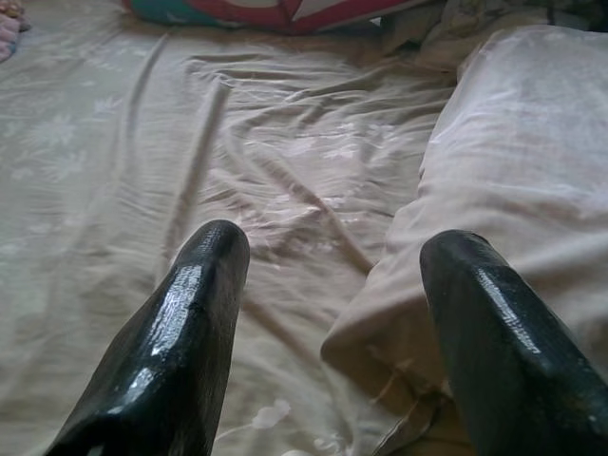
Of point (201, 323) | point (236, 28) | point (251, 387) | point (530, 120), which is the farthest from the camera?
point (236, 28)

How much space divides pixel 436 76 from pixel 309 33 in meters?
0.29

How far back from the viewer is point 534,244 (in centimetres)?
24.3

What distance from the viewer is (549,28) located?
52.0cm

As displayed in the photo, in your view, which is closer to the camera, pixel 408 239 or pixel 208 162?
pixel 408 239

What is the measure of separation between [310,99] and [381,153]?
17.7 centimetres

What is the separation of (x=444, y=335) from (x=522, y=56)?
0.52 meters

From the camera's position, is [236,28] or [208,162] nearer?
[208,162]

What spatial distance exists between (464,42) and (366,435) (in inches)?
25.74

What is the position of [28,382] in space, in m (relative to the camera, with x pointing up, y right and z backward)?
(-0.117, -0.207, -0.282)

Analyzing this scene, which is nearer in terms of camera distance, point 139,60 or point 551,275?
point 551,275

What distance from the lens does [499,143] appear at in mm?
340

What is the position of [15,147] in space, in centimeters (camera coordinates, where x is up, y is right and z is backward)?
(10.7, -40.2, -52.3)

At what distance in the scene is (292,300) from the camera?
329 mm

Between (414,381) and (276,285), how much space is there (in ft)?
0.46

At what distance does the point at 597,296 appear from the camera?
21.3 centimetres

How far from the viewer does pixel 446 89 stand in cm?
60.9

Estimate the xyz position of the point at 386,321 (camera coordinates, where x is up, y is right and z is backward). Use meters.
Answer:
(-0.062, 0.051, -0.244)

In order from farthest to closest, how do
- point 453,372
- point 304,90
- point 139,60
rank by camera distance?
1. point 139,60
2. point 304,90
3. point 453,372

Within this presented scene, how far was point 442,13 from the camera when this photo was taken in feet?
2.15

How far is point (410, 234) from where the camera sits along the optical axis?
288mm

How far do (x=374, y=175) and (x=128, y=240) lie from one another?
0.935ft

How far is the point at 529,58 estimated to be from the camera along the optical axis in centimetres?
47.2
